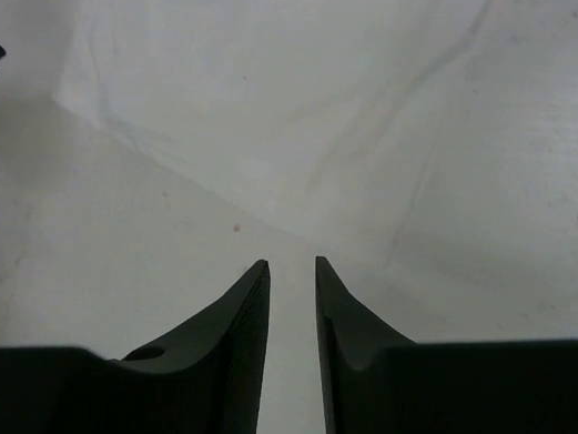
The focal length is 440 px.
Can you tell how far the spot at pixel <392, 163> is from the camera, in cm? approximately 22.5 centimetres
The spot at pixel <306, 82> further away than the spot at pixel <480, 309>? Answer yes or no. yes
what depth is the spot at pixel <383, 274> at
(Unit: cm) approximately 22.8 centimetres
